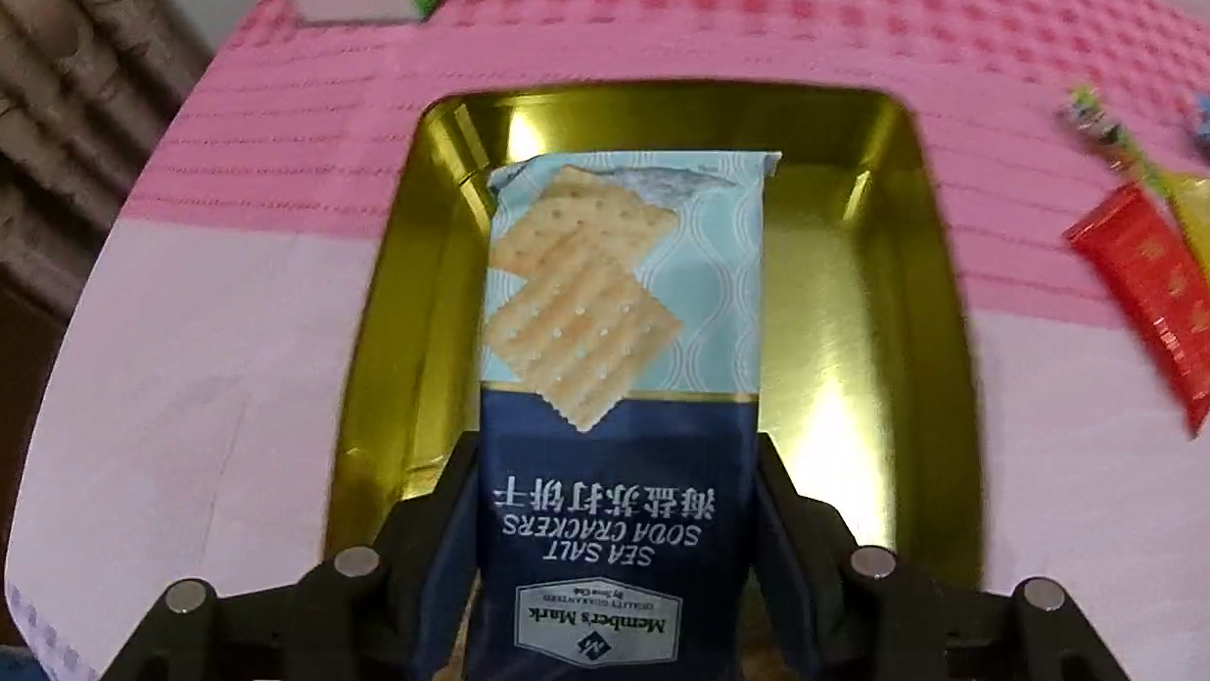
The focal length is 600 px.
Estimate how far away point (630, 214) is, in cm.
10.5
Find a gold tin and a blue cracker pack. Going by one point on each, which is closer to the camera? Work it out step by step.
Gold tin: pixel (865, 362), depth ≈ 19.6 cm
Blue cracker pack: pixel (621, 304), depth ≈ 10.2 cm
Comparison: 10.2 < 19.6
Closer to the camera: blue cracker pack
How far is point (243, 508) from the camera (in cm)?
19.7
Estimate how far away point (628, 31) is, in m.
0.280
